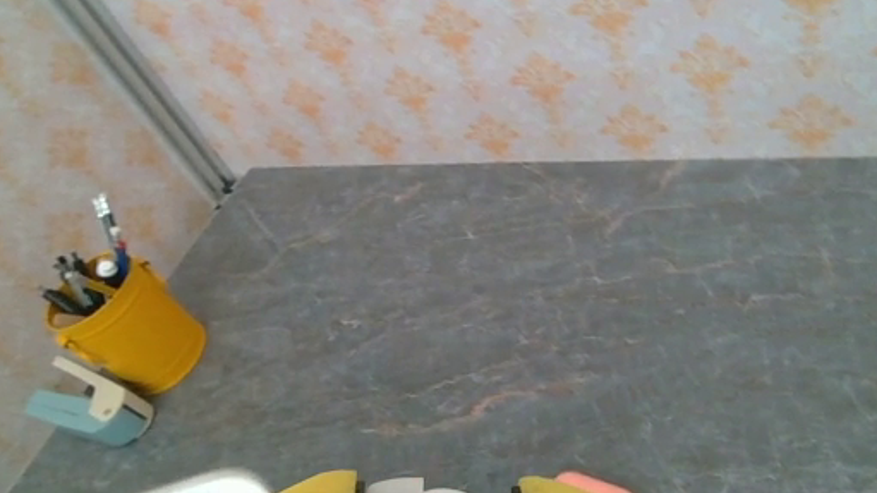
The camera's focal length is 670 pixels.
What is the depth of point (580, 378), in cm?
50.0
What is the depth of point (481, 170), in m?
0.708
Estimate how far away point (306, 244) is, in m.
0.735
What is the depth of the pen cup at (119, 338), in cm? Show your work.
Real size ≈ 9.3 cm
Opposite edges: (91, 363), (170, 295)
Size in the image = √((170 − 91)² + (363 − 295)²) = 104 px
Depth = focal length × real size / size in the image = 670 × 9.3 / 104 = 59.9 cm
